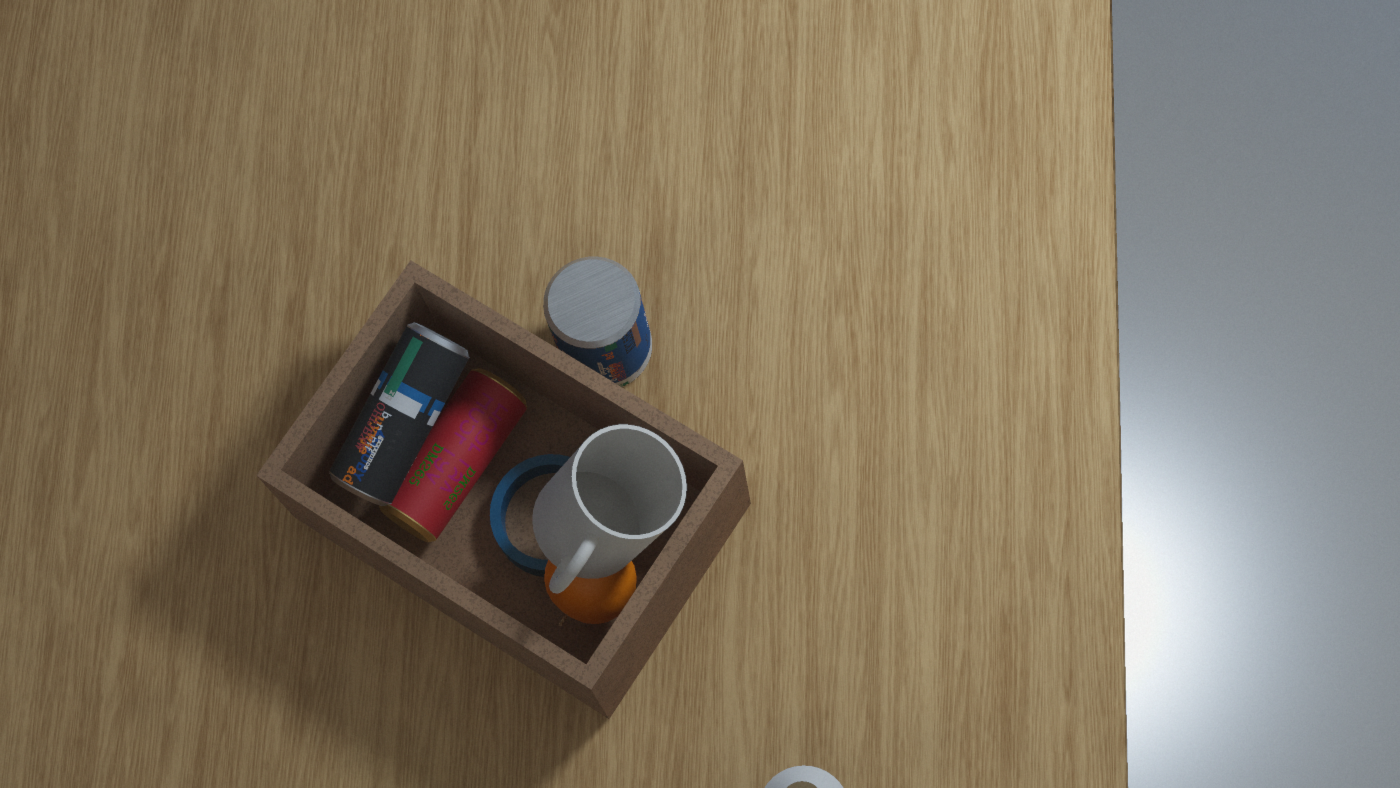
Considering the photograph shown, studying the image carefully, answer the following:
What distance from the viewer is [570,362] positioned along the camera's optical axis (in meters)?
1.737

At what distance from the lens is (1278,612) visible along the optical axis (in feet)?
7.834

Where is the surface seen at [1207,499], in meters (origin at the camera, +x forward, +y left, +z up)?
(2.429, -0.528, -0.110)

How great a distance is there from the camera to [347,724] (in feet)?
5.862

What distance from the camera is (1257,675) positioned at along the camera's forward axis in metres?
2.369

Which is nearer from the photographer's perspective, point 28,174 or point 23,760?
point 23,760

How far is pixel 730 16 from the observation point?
1.950 metres

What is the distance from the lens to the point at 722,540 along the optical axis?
1.796m

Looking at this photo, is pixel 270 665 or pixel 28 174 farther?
pixel 28 174

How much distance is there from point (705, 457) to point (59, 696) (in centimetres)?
54.4

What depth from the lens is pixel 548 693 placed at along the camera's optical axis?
1.783 m

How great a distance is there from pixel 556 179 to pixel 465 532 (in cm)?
30.5

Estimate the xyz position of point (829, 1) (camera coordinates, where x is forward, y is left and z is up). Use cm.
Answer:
(194.8, -10.8, 32.7)

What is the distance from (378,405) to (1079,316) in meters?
0.554

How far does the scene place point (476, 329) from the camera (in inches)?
70.23

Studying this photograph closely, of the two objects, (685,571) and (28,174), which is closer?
(685,571)

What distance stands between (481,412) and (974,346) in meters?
0.392
